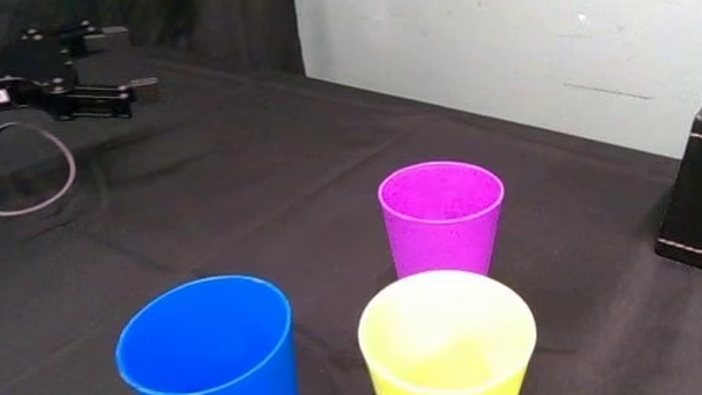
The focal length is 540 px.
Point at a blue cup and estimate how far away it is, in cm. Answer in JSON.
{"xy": [204, 354], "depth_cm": 23.7}
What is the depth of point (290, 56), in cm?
93.7
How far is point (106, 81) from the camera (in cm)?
71.6
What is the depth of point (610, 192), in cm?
42.2
